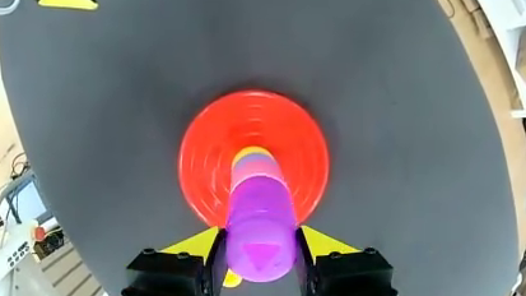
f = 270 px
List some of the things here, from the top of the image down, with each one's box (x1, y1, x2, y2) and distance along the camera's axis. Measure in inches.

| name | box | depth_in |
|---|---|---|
| cardboard box | [471, 9, 495, 41] | 42.3 |
| red plate | [178, 91, 329, 226] | 11.3 |

